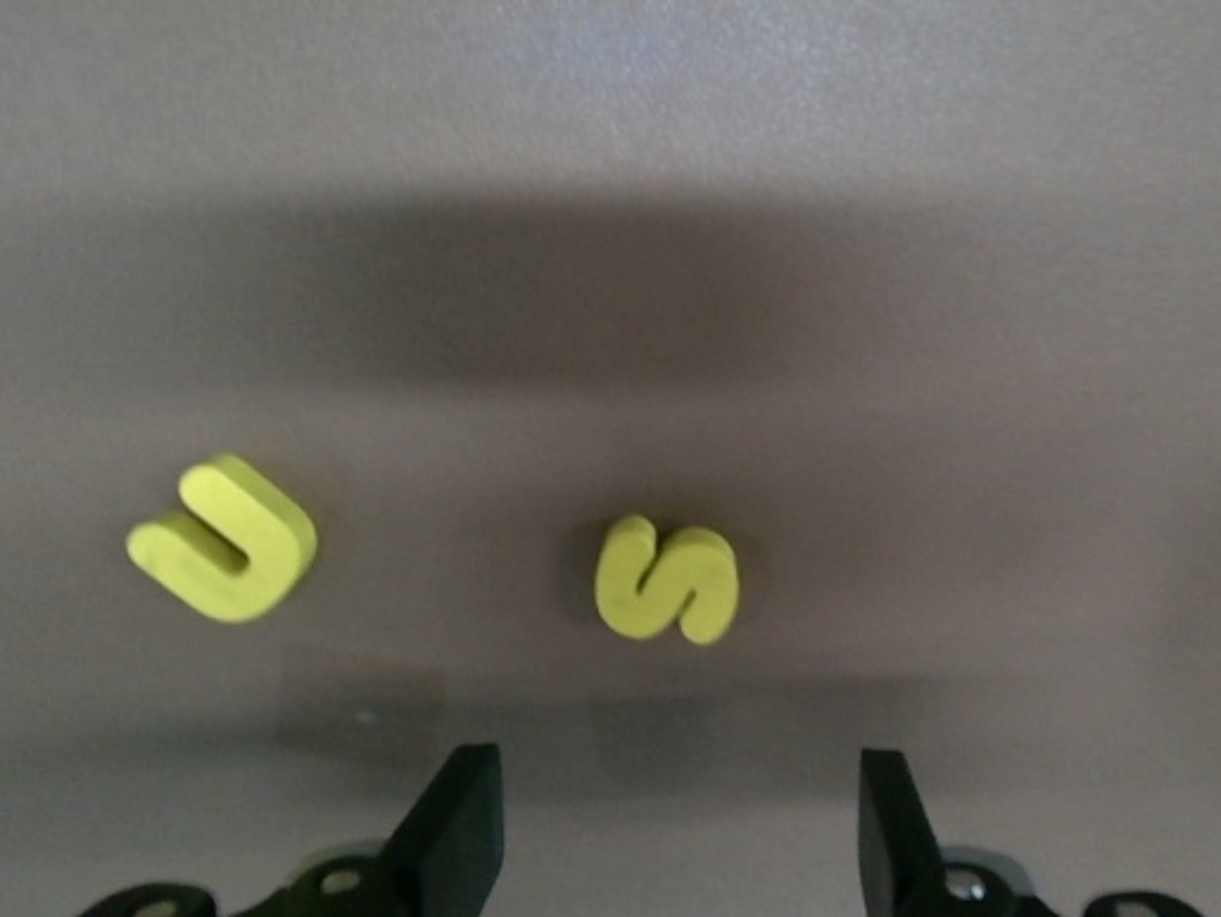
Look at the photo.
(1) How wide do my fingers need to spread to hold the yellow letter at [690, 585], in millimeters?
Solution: 17 millimeters.
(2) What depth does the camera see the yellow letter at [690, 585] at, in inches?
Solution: 6.3 inches.
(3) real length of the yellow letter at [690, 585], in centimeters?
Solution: 2.5 centimeters.
